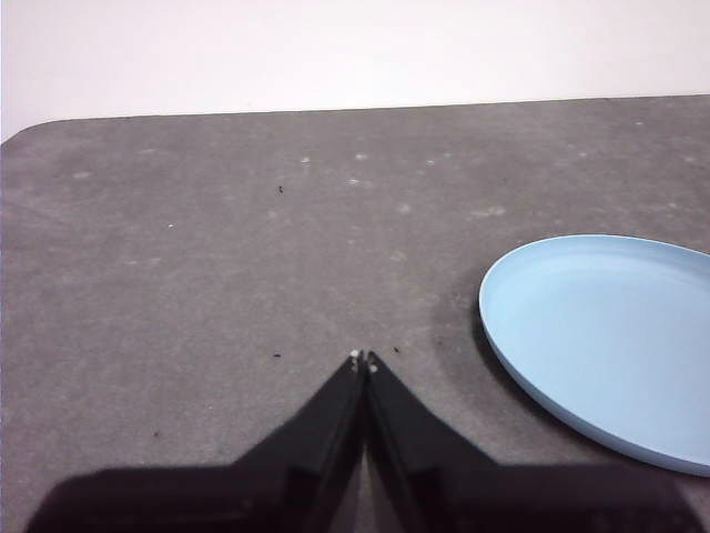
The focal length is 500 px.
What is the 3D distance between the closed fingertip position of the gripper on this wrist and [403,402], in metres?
0.033

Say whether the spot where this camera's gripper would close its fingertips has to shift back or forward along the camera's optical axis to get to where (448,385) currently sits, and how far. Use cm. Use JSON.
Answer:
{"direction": "forward", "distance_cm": 15.2}

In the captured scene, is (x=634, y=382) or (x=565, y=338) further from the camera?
(x=565, y=338)

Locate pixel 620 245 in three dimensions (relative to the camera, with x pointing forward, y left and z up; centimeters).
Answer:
(38.1, -19.3, 1.6)

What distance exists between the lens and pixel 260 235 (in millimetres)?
433

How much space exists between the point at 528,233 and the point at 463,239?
0.059 metres

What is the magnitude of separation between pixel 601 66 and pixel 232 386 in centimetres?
75.3

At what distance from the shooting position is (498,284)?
0.345 metres

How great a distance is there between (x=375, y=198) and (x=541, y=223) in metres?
0.157

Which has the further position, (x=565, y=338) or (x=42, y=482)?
(x=565, y=338)

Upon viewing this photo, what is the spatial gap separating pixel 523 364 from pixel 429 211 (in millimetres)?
212

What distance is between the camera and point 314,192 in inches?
19.98

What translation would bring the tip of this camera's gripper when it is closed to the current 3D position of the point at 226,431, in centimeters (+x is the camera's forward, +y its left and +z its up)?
(12.7, 7.0, -5.7)

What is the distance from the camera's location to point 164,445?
0.252m

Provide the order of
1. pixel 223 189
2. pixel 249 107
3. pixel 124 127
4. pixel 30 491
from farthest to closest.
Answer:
pixel 249 107, pixel 124 127, pixel 223 189, pixel 30 491

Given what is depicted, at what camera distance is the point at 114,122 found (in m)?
0.703

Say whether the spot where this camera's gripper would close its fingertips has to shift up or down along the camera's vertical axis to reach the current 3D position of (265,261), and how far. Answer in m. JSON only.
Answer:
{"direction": "up", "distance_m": 0.031}

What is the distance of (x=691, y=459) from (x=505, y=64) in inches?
26.05

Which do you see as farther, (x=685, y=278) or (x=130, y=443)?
(x=685, y=278)

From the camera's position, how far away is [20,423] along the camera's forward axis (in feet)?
0.869

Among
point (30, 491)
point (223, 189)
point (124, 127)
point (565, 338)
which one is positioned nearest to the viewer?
point (30, 491)

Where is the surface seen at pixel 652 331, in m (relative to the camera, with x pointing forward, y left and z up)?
(0.319, -0.182, -0.041)

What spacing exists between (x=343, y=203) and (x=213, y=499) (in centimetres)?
44.3

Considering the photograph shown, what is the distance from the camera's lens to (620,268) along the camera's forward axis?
376 millimetres

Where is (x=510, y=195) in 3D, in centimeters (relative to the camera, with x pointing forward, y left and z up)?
(50.3, -14.7, 7.1)

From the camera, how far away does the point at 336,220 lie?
0.457 m

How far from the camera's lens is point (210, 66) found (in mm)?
701
